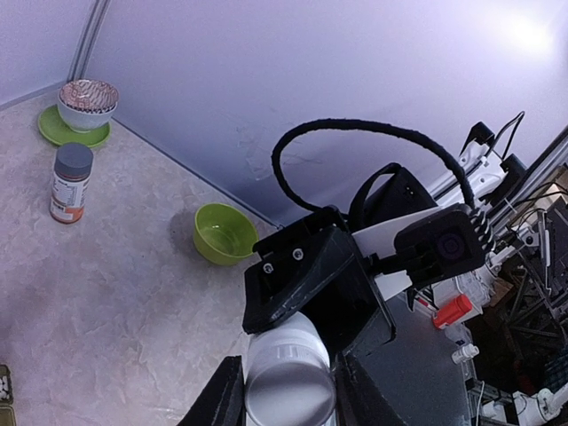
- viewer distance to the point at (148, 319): 36.3 centimetres
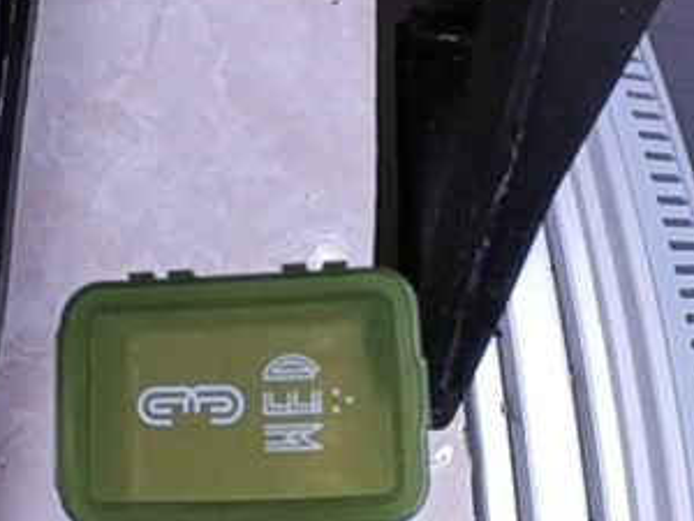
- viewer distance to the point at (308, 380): 8.5 centimetres
